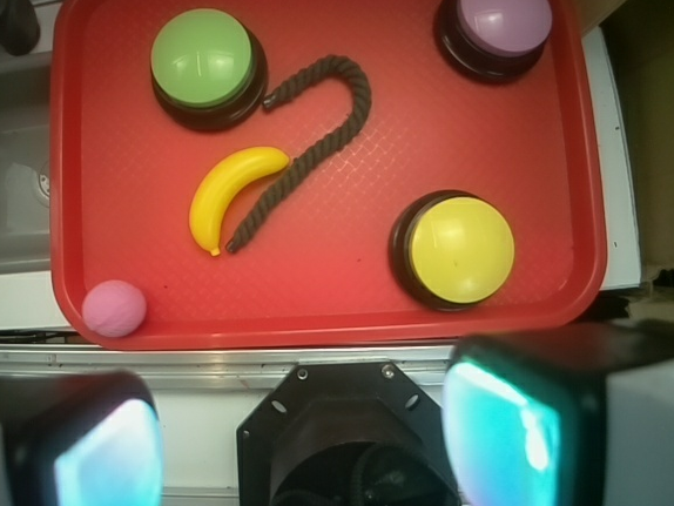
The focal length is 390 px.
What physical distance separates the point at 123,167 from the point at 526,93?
1.074 ft

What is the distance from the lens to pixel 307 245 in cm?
29.3

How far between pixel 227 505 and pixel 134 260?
199 mm

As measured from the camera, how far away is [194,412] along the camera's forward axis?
277mm

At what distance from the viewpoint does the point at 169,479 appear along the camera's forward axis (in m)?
0.275

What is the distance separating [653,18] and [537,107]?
0.129 metres

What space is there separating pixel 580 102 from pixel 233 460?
0.391 meters

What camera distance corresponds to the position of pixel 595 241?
0.304 m

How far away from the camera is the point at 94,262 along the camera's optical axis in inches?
10.98

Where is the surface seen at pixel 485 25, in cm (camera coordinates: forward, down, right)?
(28.4, -16.9, 11.1)

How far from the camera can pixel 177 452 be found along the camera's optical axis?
276 mm

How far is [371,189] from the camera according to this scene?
0.299 m

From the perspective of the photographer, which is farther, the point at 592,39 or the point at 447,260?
the point at 592,39

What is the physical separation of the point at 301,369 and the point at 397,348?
0.240 feet

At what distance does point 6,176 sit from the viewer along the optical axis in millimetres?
280

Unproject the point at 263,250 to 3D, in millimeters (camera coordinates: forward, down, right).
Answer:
(289, -2, -55)

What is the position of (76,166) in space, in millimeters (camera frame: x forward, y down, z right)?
(280, -68, -201)

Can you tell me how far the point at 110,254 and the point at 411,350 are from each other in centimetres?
23.8

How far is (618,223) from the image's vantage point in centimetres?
33.4
